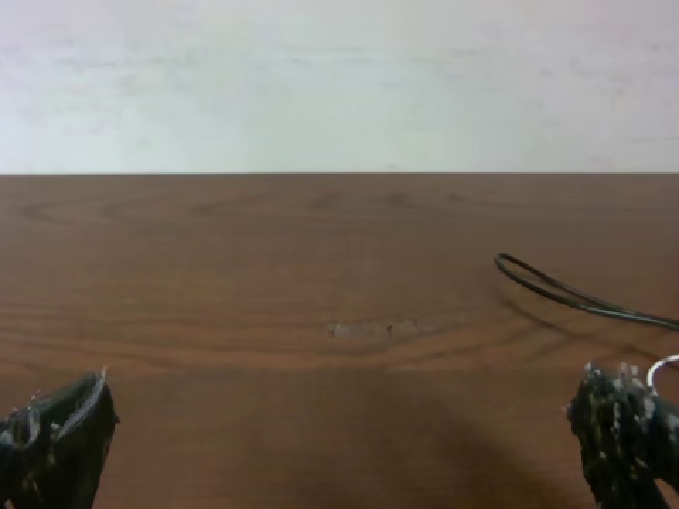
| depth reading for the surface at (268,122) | 586 millimetres |
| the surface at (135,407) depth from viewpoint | 292 millimetres |
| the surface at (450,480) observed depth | 256 millimetres |
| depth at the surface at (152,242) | 463 millimetres |
